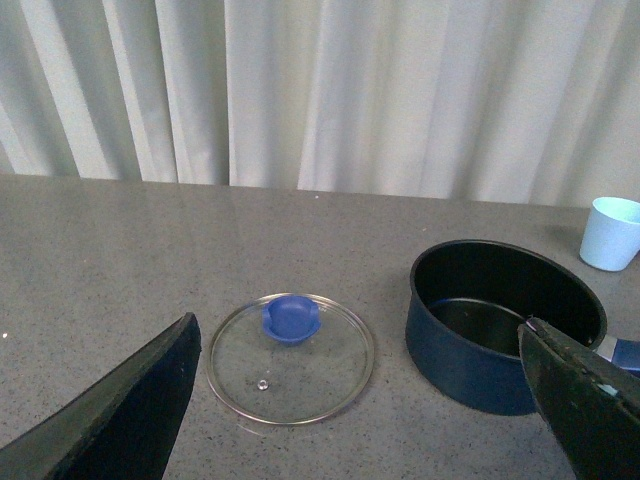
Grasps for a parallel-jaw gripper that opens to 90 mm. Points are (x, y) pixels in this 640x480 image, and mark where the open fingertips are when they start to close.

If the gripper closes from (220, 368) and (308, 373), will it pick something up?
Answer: No

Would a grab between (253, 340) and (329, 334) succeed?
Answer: Yes

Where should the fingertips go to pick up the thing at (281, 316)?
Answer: [[252, 341], [330, 337]]

